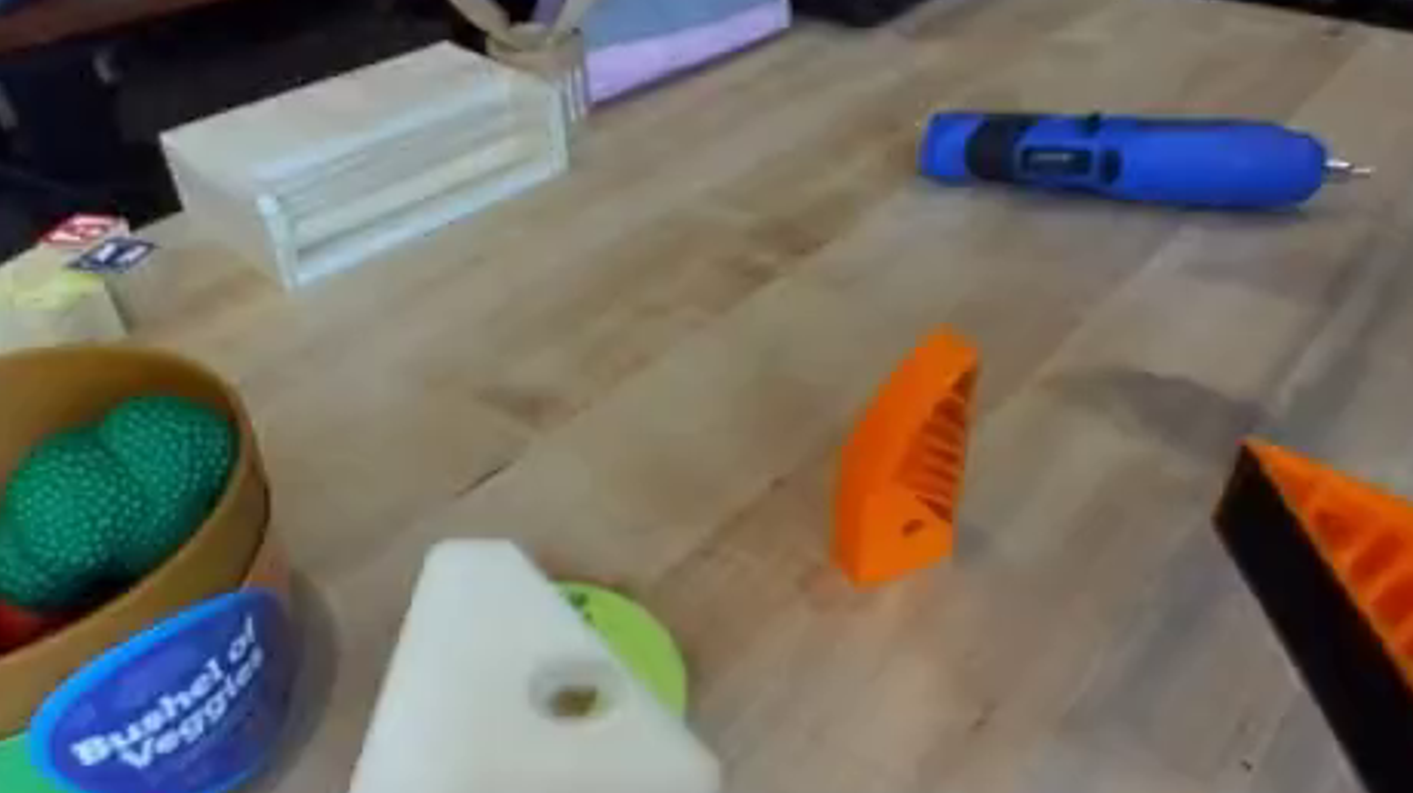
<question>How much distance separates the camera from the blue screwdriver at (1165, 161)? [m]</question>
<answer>~0.588 m</answer>
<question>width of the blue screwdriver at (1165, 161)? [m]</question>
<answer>~0.043 m</answer>
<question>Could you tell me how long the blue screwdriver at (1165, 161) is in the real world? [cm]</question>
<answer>~25.8 cm</answer>
